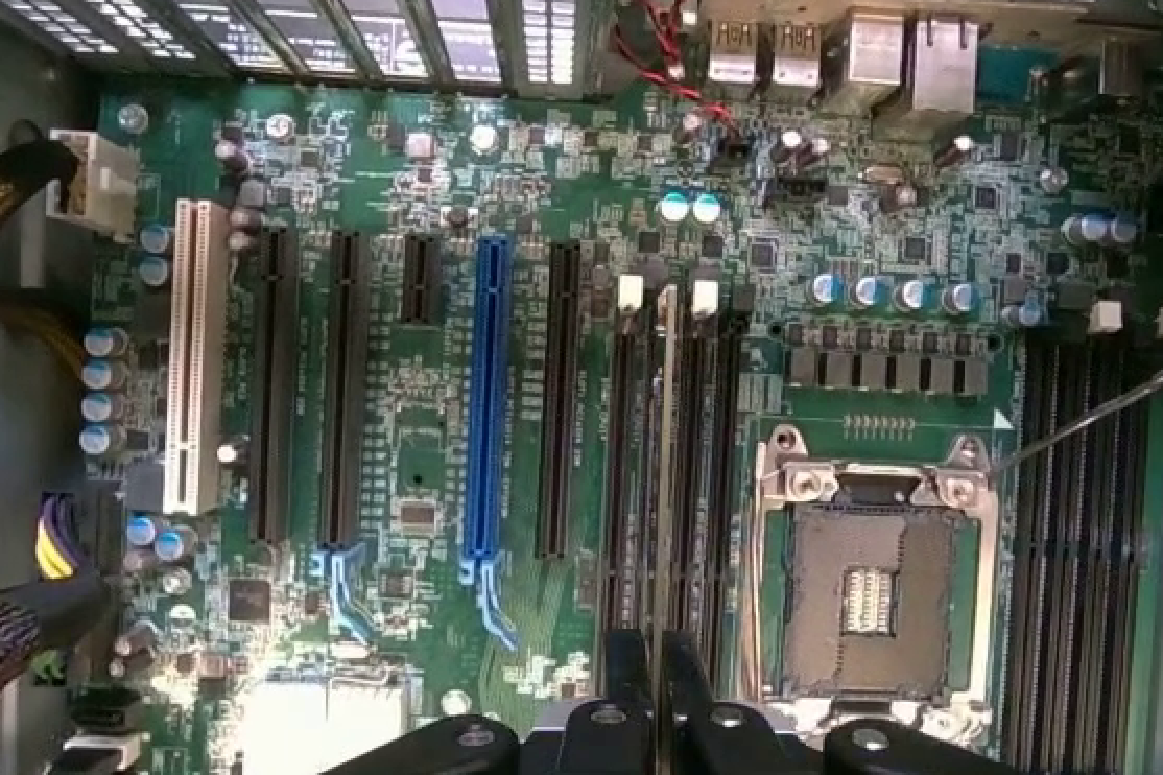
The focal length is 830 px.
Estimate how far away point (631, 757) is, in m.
0.10
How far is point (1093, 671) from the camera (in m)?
0.25
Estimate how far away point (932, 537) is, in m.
0.24
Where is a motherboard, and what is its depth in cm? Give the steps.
Position in the image: (470, 385)
Endpoints: (89, 465), (1028, 429)
Size in the image = √((1028 − 89)² + (465 − 429)²) = 940 px
Actual size ≈ 27.8 cm
Distance from the camera = focal length × actual size / size in the image = 830 × 27.8 / 940 = 24.5 cm
